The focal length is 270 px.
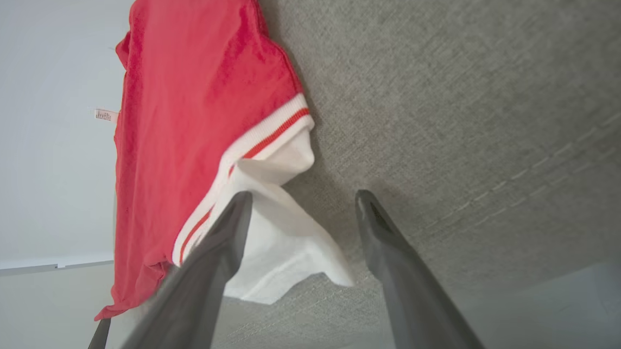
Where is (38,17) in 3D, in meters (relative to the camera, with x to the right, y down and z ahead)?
(-0.480, -0.279, 0.468)

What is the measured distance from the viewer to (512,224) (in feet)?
0.281

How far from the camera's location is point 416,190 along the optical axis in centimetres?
9.5

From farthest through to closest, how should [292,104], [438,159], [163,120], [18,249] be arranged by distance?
[18,249], [163,120], [292,104], [438,159]

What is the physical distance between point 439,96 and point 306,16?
0.061m

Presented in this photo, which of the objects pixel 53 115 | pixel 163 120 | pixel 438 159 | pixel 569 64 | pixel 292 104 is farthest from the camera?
pixel 53 115

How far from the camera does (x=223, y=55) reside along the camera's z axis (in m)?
0.134

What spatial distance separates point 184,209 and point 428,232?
0.512 feet

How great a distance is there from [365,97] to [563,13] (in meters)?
0.055

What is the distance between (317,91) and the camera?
109 millimetres

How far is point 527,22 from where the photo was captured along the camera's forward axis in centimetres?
6.7

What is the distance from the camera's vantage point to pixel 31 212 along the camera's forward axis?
80.8cm

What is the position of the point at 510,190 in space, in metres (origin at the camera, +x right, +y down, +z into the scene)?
(0.063, 0.005, 0.082)

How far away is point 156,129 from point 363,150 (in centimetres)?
21.8

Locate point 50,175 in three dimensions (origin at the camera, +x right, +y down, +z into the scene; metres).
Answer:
(-0.720, 0.002, 0.730)

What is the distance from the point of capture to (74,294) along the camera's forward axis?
1032 mm

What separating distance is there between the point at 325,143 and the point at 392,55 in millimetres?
39

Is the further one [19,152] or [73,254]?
[73,254]

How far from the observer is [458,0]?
0.075m

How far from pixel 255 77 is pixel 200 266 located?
0.279 ft

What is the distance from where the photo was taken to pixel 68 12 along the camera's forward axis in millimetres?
478

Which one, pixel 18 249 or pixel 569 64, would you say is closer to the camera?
pixel 569 64

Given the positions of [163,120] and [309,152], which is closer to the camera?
[309,152]
